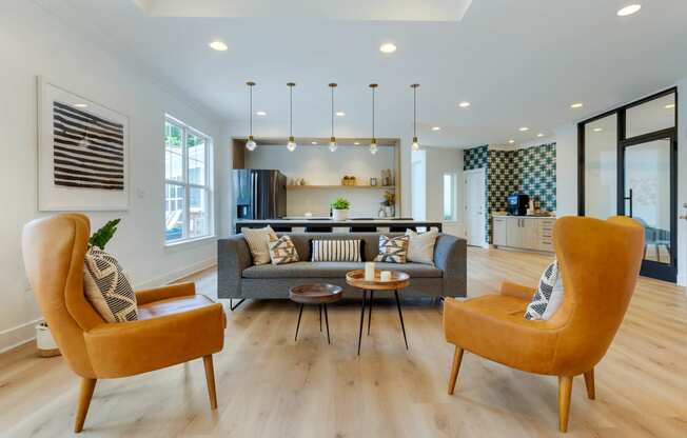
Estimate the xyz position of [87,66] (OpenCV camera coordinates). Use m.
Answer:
(-2.40, -1.43, 3.12)

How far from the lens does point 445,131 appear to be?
705cm

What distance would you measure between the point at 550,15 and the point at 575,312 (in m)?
2.62

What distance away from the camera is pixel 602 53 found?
3.49m

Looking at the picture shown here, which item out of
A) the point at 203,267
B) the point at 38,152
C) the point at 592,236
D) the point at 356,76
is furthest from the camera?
the point at 203,267

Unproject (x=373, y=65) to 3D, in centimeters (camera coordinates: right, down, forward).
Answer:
(34, -176, 381)

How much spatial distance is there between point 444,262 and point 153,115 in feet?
12.9

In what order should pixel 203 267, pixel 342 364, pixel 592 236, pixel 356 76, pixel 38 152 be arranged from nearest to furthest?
pixel 592 236, pixel 342 364, pixel 38 152, pixel 356 76, pixel 203 267

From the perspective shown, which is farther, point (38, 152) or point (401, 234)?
point (401, 234)

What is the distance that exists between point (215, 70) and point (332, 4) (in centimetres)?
178

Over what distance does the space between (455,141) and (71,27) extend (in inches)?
289

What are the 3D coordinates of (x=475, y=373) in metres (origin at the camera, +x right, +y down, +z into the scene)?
(0.82, 0.96, 2.07)

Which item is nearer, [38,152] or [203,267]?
[38,152]

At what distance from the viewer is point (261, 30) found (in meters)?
3.05

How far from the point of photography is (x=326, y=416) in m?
1.63

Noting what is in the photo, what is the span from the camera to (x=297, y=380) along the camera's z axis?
1965 mm

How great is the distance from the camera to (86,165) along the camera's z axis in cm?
306

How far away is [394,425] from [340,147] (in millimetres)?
6387

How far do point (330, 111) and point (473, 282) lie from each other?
353 centimetres

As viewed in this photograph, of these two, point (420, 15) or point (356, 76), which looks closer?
point (420, 15)

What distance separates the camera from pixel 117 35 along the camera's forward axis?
3.15m

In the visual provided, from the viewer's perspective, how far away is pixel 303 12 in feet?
9.39

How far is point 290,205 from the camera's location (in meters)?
7.45
